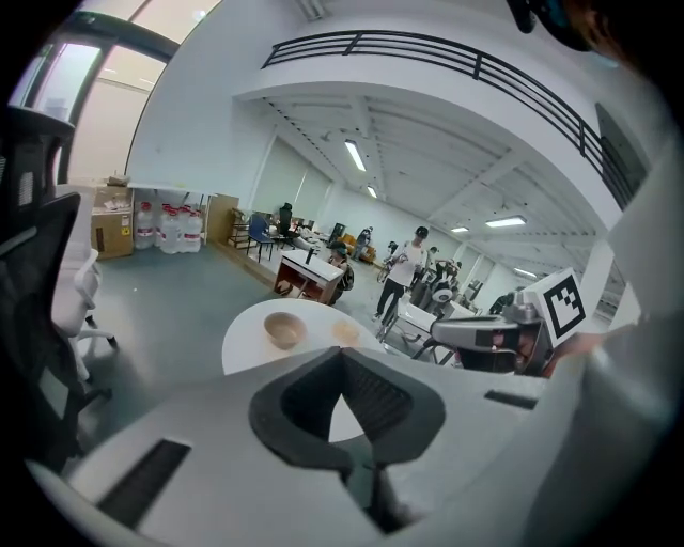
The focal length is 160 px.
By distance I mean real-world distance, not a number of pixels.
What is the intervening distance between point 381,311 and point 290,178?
3956 mm

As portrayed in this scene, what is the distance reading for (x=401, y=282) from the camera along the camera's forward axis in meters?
2.381

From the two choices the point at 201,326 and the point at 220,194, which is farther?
the point at 220,194

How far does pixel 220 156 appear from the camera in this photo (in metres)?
1.928

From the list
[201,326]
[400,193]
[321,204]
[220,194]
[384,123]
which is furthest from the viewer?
[321,204]

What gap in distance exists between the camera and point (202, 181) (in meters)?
1.878

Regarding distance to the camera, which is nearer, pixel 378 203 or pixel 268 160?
pixel 268 160

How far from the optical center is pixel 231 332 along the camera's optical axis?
35.1 cm

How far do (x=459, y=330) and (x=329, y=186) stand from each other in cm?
607.8

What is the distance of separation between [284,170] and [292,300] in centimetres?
410.9

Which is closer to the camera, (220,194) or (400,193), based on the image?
(220,194)

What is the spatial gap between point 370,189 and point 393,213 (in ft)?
3.574

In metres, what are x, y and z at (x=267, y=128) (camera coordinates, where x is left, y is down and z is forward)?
(1.406, -2.777, 2.371)

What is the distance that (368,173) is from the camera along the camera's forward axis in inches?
170.52

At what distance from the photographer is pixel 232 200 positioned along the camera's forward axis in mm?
2560

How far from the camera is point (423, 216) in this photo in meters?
4.748

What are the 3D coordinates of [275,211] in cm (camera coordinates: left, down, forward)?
(172.5, -159.8, 398.5)

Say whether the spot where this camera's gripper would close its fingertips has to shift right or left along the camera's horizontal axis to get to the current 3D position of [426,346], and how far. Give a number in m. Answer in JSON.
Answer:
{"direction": "right", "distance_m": 0.482}

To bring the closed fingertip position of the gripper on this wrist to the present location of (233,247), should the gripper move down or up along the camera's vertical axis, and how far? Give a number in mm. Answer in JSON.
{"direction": "up", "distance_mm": 502}

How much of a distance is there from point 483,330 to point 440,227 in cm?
580.0

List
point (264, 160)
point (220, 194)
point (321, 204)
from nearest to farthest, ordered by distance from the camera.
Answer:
point (220, 194), point (264, 160), point (321, 204)

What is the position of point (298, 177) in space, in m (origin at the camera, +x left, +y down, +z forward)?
(1.176, -2.661, 4.159)

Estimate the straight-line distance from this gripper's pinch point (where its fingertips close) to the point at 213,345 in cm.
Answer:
122.7

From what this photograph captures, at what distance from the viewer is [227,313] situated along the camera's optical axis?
116.4 centimetres

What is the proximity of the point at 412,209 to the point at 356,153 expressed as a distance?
2.978 meters

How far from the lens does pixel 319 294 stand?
1.839 metres

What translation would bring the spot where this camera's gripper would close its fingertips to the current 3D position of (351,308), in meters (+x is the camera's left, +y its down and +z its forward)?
(-0.184, 0.595, 2.614)
